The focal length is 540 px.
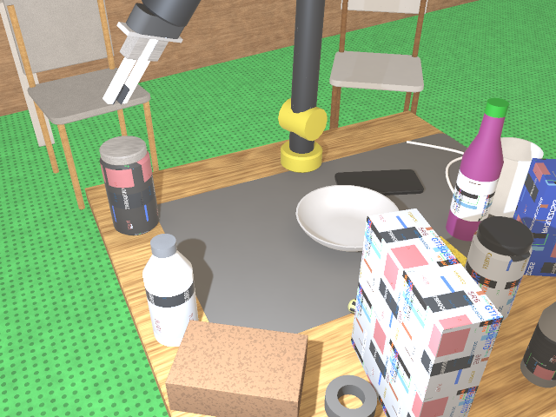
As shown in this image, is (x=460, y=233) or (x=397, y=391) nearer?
(x=397, y=391)

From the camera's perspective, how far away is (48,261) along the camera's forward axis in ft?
7.160

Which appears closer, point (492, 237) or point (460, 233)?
point (492, 237)

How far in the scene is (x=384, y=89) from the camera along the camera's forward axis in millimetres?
2517

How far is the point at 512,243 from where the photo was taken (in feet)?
2.171

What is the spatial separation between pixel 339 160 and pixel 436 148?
21.3 centimetres

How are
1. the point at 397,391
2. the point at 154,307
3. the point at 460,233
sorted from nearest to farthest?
the point at 397,391, the point at 154,307, the point at 460,233

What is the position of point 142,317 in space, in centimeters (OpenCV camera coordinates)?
(-18.6, 15.0, 74.2)

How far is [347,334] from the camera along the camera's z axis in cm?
72.1

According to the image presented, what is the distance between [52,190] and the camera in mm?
2596

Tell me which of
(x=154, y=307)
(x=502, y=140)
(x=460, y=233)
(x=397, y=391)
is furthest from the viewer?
(x=502, y=140)

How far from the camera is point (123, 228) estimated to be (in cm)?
87.2

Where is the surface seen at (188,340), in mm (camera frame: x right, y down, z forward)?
(-106, 157, 644)

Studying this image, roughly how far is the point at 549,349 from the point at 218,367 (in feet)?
1.249

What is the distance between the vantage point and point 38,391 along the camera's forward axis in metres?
1.692

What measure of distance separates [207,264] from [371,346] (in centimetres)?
30.3

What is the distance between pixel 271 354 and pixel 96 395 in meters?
1.261

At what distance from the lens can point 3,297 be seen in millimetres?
2020

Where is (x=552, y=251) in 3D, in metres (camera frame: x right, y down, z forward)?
(0.399, 0.063, 0.784)

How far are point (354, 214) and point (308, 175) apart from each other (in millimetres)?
151

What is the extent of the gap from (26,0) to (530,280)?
2.282m

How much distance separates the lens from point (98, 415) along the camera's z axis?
1625mm
